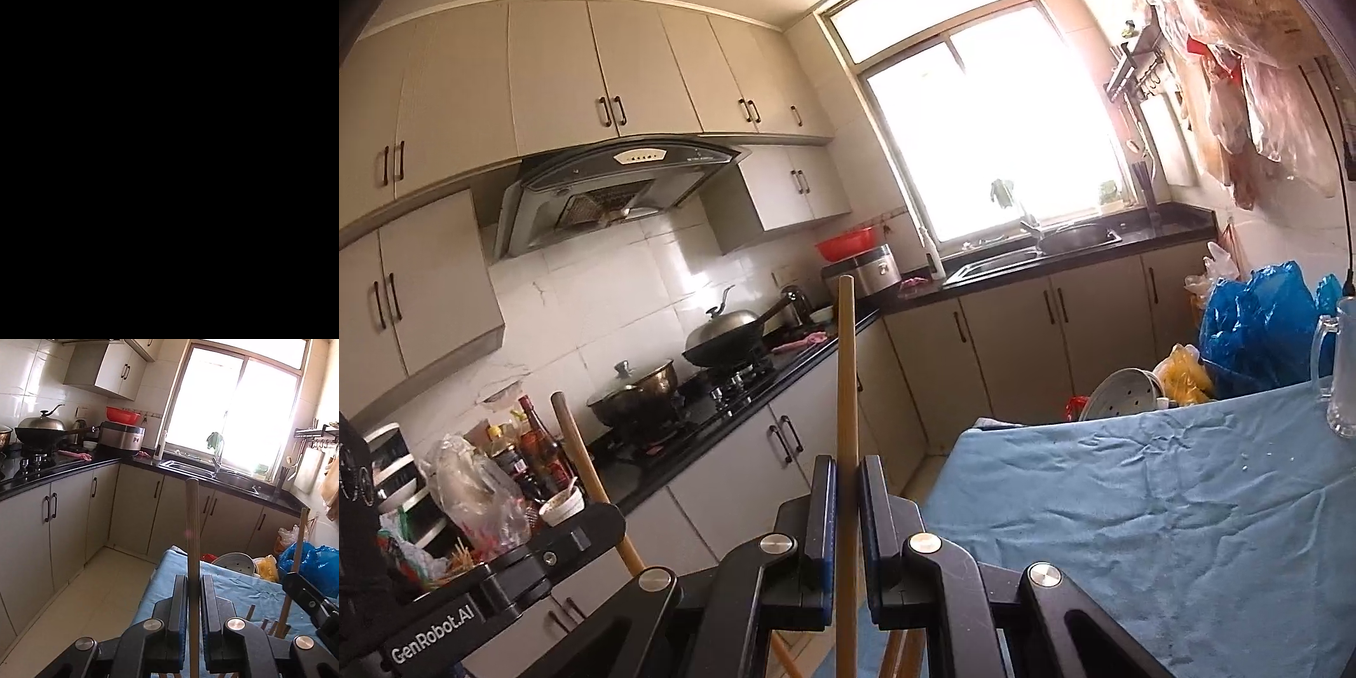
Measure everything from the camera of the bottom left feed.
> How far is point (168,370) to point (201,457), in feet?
3.1 ft
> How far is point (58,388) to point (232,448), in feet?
5.3 ft
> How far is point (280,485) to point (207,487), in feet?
2.6 ft
